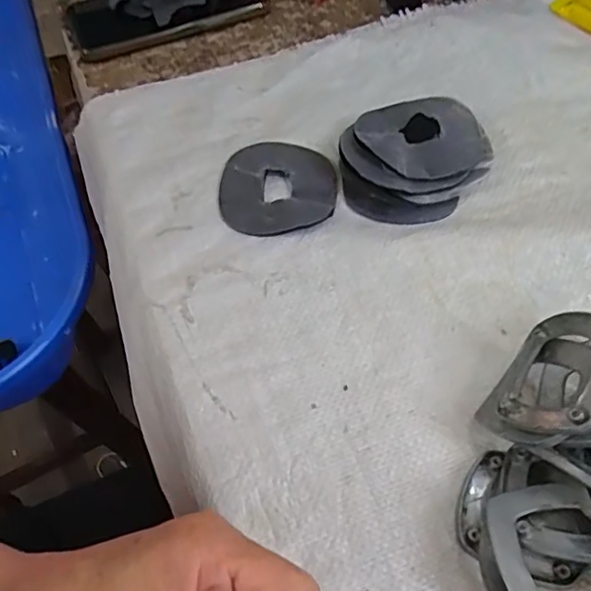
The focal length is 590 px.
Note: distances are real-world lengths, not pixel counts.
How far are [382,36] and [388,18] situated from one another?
2.1cm

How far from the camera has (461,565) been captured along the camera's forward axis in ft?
0.87

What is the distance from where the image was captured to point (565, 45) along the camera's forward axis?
47.4 centimetres

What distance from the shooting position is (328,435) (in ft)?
1.00

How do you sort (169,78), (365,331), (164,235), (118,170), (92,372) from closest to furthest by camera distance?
(365,331) → (164,235) → (118,170) → (169,78) → (92,372)

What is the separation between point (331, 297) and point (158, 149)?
0.576ft

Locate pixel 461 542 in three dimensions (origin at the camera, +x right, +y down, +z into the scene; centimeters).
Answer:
(7.8, 11.7, 27.0)

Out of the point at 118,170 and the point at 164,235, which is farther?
the point at 118,170

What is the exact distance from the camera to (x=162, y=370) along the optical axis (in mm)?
333

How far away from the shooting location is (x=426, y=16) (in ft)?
1.64

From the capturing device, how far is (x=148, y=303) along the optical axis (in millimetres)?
356

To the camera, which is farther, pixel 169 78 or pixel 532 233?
pixel 169 78

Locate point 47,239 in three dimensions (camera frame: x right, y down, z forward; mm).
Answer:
(-294, -66, 704)

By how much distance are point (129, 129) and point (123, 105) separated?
24 mm

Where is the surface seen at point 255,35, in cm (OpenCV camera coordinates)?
(-3.4, -21.9, 51.6)

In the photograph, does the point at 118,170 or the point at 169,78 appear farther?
the point at 169,78

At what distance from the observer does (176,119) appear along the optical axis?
1.466ft

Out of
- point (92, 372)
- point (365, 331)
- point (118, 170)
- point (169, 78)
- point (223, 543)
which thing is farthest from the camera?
point (92, 372)

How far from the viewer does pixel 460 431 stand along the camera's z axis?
0.30m

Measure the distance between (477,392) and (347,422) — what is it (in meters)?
0.07

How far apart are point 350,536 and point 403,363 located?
10.0 centimetres

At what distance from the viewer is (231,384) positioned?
0.32 metres

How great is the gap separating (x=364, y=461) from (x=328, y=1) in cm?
42.3
